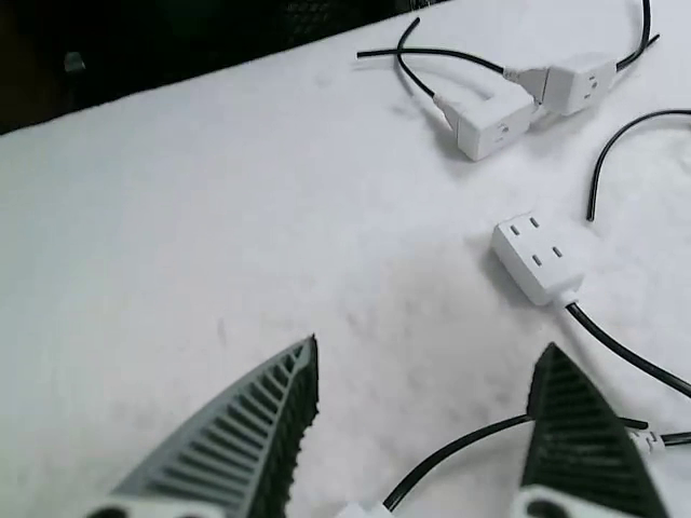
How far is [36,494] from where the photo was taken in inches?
8.95

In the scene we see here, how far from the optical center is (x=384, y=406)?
0.739ft

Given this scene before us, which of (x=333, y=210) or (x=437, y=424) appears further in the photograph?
(x=333, y=210)

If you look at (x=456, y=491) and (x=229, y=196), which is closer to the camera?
(x=456, y=491)

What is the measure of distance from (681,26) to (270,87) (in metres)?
0.269

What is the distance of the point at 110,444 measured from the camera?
0.767ft

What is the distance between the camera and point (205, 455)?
0.290ft

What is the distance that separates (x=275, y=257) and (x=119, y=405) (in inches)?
4.18

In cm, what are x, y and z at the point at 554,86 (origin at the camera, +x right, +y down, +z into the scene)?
(12.6, -9.5, 28.3)

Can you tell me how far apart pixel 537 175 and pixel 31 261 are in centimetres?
29.3

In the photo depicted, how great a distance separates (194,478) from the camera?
83 mm

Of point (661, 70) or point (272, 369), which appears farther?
point (661, 70)

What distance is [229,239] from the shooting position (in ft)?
0.909

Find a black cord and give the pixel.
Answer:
(450, 448)

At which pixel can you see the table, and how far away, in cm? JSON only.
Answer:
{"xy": [163, 217], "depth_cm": 28.9}

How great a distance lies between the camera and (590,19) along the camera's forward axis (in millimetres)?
324

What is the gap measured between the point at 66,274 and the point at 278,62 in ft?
0.625

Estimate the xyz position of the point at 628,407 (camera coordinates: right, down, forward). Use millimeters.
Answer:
(128, 67, 214)

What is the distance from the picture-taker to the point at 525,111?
28.3cm
